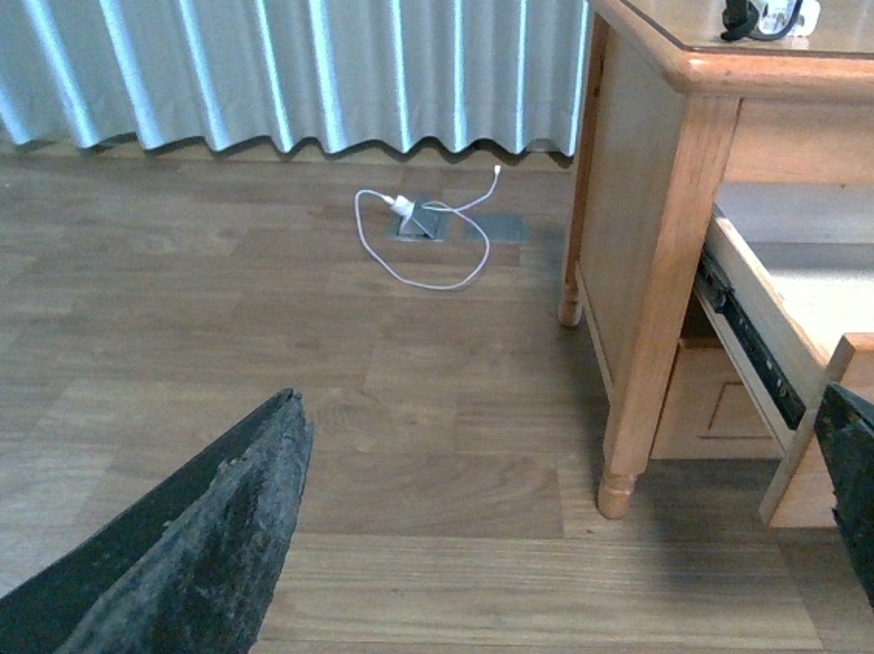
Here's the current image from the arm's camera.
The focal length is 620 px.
Prompt: Is it the charger at (786, 14) or the drawer at (774, 337) that's closer to the gripper fingers?
Response: The drawer.

